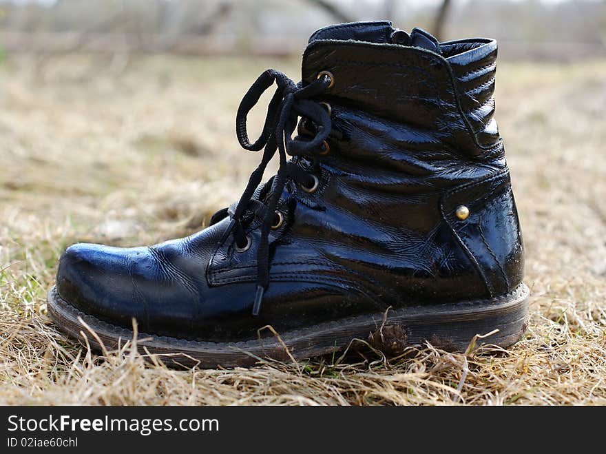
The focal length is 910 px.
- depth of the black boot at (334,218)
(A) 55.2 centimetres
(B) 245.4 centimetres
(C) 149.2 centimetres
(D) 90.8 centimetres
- A
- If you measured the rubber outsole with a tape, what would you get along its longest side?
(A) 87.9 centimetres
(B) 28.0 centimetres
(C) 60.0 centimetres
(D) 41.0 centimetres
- B
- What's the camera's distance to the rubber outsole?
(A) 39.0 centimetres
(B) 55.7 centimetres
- B
